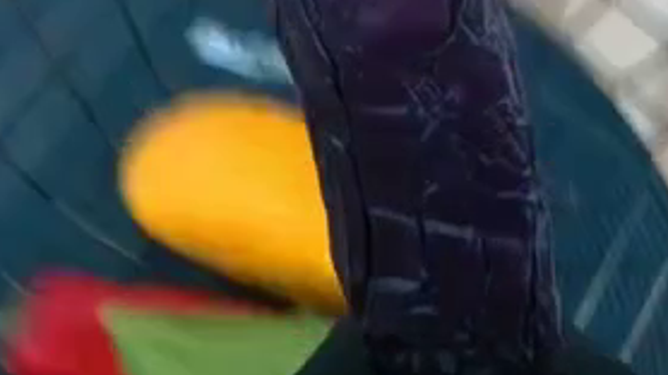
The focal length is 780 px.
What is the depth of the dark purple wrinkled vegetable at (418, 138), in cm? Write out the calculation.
Real span ≈ 2.3 cm
Edges: (317, 165), (524, 111)
Apparent span = sqrt((524 - 317)^2 + (165 - 111)^2) = 214 px
Depth = focal length * real span / apparent span = 780 * 2.3 / 214 = 8.4 cm
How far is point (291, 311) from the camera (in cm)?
26.5
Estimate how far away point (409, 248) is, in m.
0.08
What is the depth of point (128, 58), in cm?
28.4
